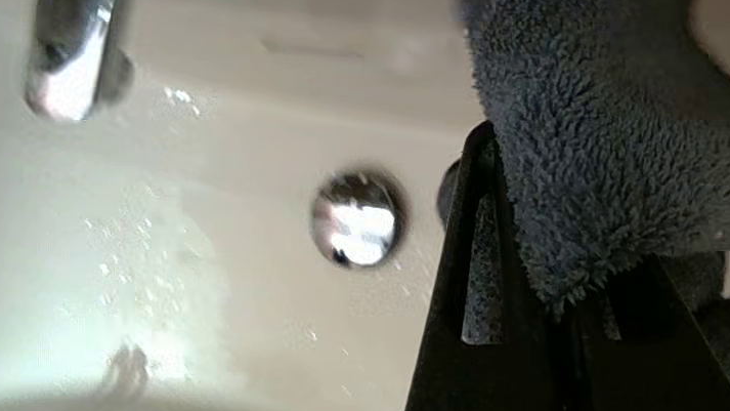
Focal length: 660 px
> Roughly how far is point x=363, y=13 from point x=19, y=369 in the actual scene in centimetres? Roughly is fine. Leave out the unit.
41
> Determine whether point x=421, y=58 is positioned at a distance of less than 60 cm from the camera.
yes
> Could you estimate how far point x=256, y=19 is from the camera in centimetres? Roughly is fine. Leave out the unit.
36
